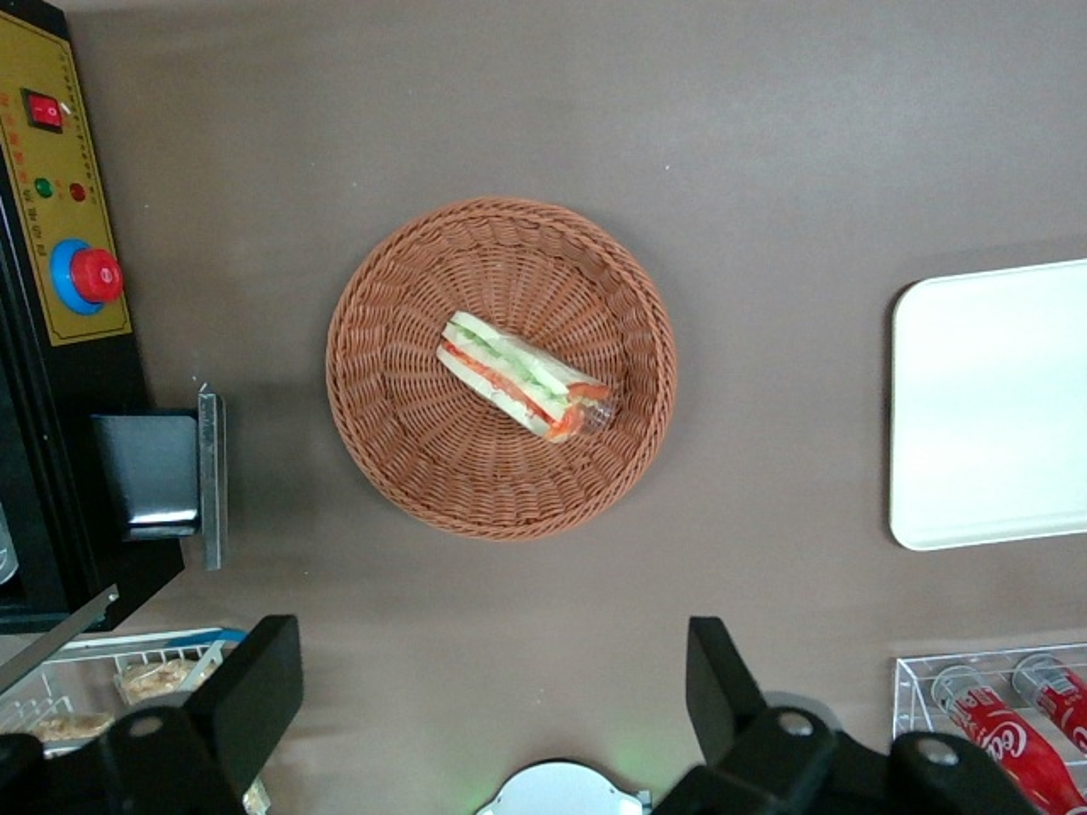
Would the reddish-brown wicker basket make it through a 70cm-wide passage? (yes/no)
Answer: Yes
